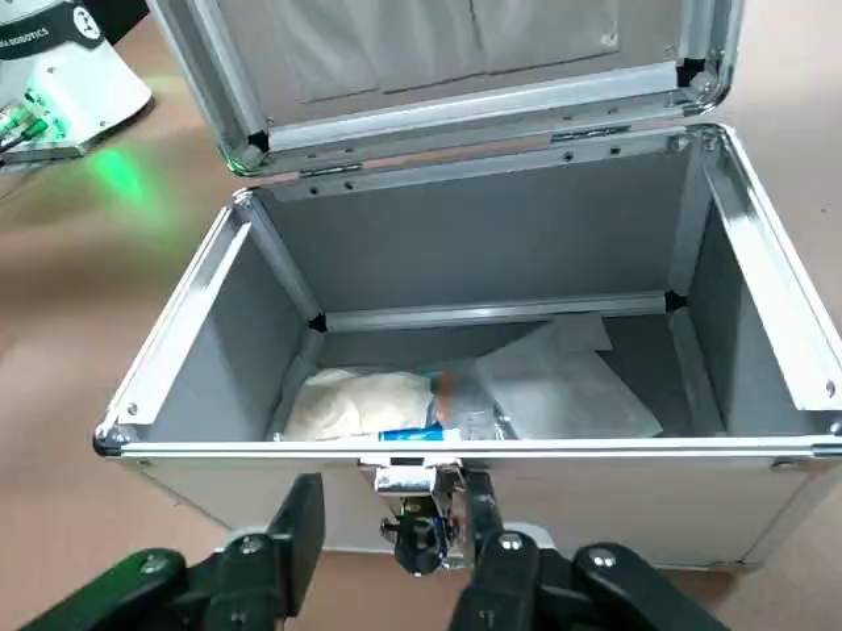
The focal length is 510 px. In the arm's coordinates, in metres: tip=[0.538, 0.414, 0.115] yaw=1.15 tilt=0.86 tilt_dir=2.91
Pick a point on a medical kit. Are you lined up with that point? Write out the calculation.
Medical kit: at (775, 518)
Spot straight below the gripper: (394, 495)
Gap right in the image ≈ 0.115 m
Gap up in the image ≈ -0.004 m
Image right, in the arm's axes = (cos(yaw), sin(yaw)) = (cos(1.15), sin(1.15)) = (0.408, 0.913)
Image up, in the arm's axes = (-sin(yaw), cos(yaw)) = (-0.913, 0.408)
Move = gap right × image right + gap up × image up = 0.115 × (0.408, 0.913) + (-0.004) × (-0.913, 0.408) = (0.051, 0.103) m
New position = tip + move = (0.538, 0.414) + (0.051, 0.103) = (0.589, 0.517) m
Length of the move = √(0.051² + 0.103²) = 0.115 m
Lined up (within 0.02 m)? 0.115 ≥ 0.02, so no
